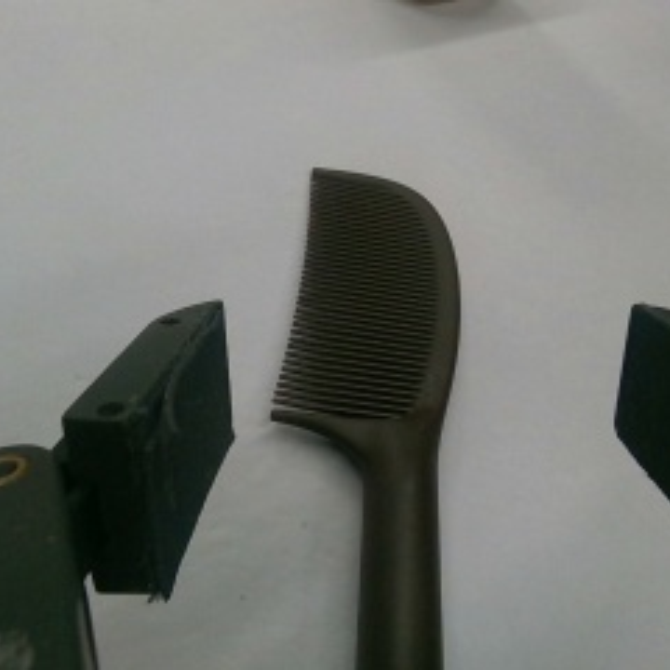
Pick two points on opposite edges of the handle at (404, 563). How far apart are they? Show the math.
Physical size: about 1.7 cm
Endpoints: (361, 563), (436, 563)
Size in the image = 436 - 361 = 75 px
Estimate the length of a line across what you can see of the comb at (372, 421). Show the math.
Physical size: about 4.5 cm
Endpoints: (272, 415), (439, 425)
Size in the image = sqrt((439 - 272)^2 + (425 - 415)^2) = 167 px
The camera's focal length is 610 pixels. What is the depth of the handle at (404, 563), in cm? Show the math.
Distance from the camera = focal length * physical size / size in the image = 610 * 1.7 / 75 = 13.8 cm
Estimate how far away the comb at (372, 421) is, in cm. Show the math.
Distance from the camera = focal length * physical size / size in the image = 610 * 4.5 / 167 = 16.4 cm
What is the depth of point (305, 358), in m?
0.170
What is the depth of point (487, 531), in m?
0.160
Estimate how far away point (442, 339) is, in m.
0.183
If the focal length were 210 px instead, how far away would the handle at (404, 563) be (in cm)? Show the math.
Distance from the camera = focal length * physical size / size in the image = 210 * 1.7 / 75 = 4.8 cm
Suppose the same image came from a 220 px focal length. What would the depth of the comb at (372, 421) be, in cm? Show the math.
Distance from the camera = focal length * physical size / size in the image = 220 * 4.5 / 167 = 5.9 cm
